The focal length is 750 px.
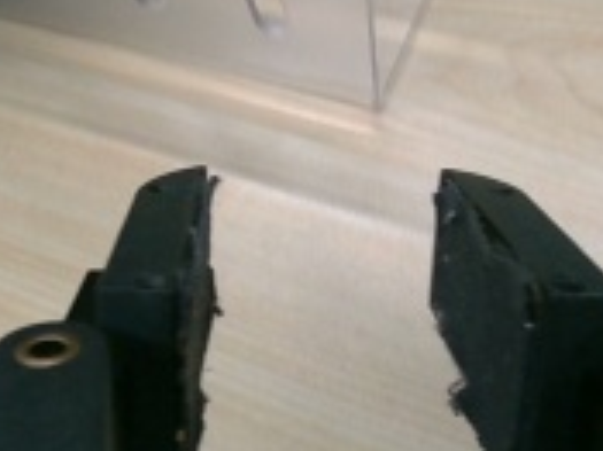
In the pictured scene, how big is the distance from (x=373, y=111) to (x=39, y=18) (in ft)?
0.384

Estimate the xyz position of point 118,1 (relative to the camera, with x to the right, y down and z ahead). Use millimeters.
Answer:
(-54, -66, 215)

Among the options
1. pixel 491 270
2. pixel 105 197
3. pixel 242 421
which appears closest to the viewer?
pixel 491 270

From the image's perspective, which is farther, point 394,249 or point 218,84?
point 218,84

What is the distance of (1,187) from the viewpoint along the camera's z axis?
0.732 ft

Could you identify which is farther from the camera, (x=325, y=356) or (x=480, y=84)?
(x=480, y=84)

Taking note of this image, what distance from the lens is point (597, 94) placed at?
0.210 meters

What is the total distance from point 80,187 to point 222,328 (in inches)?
2.51

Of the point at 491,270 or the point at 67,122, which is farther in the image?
the point at 67,122

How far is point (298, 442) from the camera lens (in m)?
0.181

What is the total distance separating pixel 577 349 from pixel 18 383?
5.3 cm

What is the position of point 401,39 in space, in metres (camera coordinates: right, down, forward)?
(0.030, -0.057, 0.227)

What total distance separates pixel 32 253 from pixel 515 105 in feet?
0.470

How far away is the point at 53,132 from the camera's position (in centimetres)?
23.0

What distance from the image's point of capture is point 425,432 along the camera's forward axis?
0.178 metres

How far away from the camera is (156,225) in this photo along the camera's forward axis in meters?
0.087

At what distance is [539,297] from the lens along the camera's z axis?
7.5cm

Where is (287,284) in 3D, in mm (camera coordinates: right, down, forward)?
(-4, 15, 198)

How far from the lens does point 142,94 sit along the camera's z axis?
0.232 m

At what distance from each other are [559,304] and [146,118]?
17.4 centimetres

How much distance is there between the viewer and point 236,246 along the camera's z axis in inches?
8.06

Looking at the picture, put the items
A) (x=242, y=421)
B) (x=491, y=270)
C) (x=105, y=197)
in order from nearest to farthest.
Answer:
(x=491, y=270) < (x=242, y=421) < (x=105, y=197)

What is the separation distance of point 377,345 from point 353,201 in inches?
1.60
